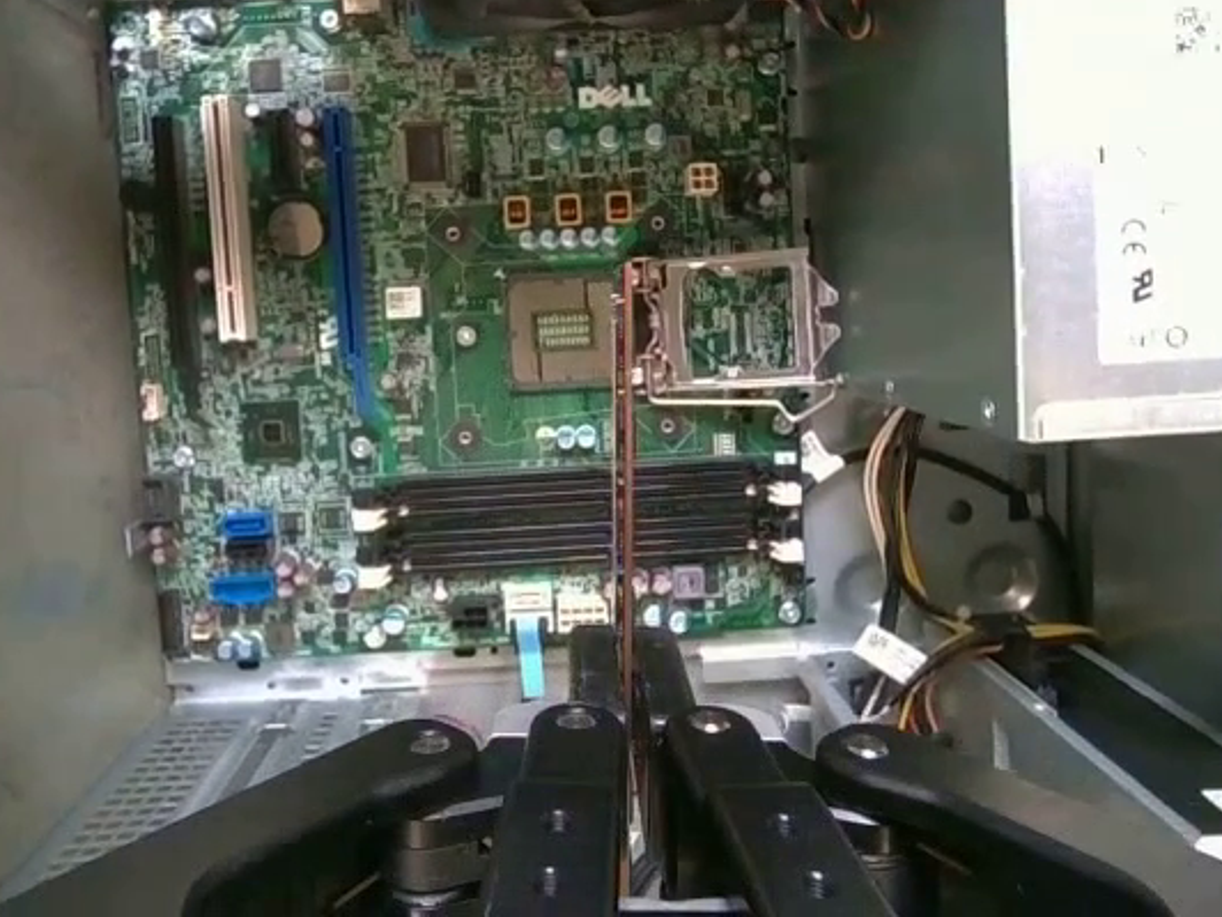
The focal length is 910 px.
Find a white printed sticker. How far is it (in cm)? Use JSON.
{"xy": [883, 651], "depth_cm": 32.1}
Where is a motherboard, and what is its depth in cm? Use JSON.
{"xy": [387, 221], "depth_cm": 33.3}
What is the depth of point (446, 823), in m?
0.103
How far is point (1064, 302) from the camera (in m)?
0.195
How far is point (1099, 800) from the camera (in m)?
0.238
